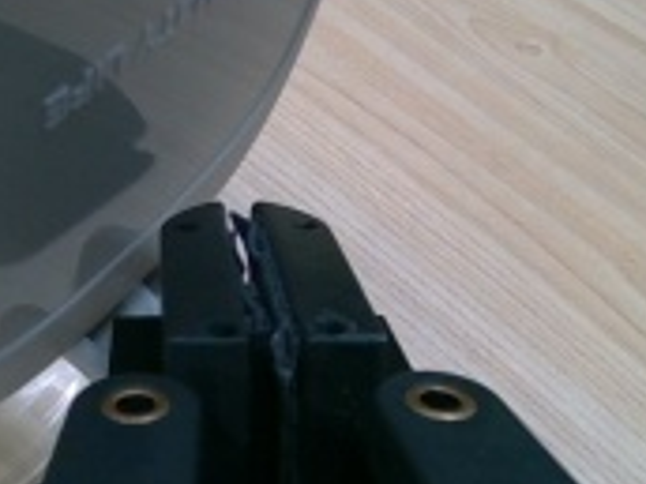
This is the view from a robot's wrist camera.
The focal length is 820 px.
1. Looking at this photo, what's the depth of point x=328, y=474?
a. 44 mm
b. 79 mm
b. 79 mm
2. Measure how far point x=238, y=272 and point x=110, y=467 are from each other.
a. 35 mm
b. 23 mm
a. 35 mm
3. Would point x=185, y=328 be farther from the viewpoint than point x=456, y=118?
a. Yes
b. No
b. No
4. Am I right that point x=463, y=425 is closer to the camera than point x=238, y=272, or not?
a. No
b. Yes
b. Yes
5. Camera-to-point x=110, y=467 range?
a. 61 mm
b. 101 mm
a. 61 mm
